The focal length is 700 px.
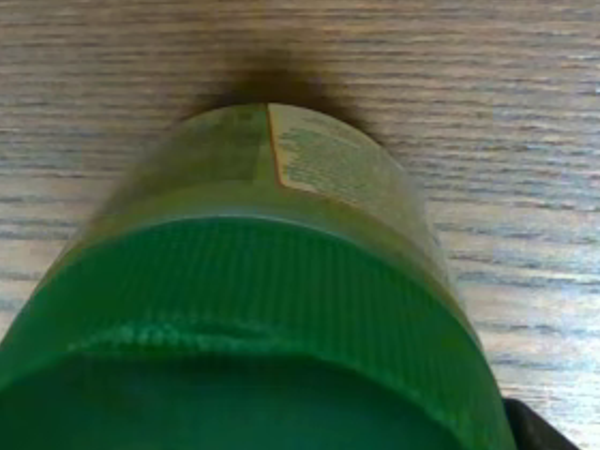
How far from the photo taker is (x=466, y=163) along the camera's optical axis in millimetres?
141

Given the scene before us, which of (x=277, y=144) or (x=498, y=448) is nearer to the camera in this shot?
(x=498, y=448)

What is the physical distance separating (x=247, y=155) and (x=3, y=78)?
0.219 ft

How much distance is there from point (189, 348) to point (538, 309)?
0.359 ft

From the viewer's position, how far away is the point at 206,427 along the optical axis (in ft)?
0.207

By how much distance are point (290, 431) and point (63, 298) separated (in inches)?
1.04

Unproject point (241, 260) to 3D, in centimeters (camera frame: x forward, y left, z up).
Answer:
(7.1, 0.6, -0.4)

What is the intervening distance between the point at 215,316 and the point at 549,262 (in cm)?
10.4

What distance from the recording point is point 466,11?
0.129 m

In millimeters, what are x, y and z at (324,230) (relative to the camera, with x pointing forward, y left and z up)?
(82, -3, -1)

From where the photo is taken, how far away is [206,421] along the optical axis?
63mm

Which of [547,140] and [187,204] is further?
[547,140]

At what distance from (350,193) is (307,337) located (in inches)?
1.48

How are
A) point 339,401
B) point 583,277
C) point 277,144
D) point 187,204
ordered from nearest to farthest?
point 339,401
point 187,204
point 277,144
point 583,277

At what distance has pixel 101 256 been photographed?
0.076 m

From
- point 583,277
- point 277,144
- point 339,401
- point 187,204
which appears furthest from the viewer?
point 583,277

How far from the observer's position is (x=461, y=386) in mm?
72

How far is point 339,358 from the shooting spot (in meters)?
0.062

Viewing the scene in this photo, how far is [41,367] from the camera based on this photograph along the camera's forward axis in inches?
2.43

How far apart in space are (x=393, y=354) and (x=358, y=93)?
0.258 ft

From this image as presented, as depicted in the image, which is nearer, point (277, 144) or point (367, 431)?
point (367, 431)

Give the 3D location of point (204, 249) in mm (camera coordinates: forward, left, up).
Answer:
(73, 10, -3)

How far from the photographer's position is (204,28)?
0.131m
